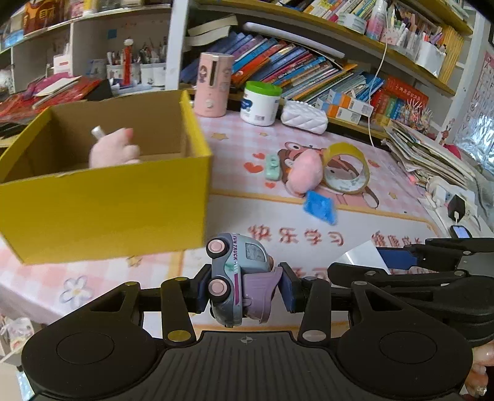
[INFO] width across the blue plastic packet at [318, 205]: 3 cm.
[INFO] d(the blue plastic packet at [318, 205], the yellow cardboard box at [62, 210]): 31 cm.
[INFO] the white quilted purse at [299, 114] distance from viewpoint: 54 cm.
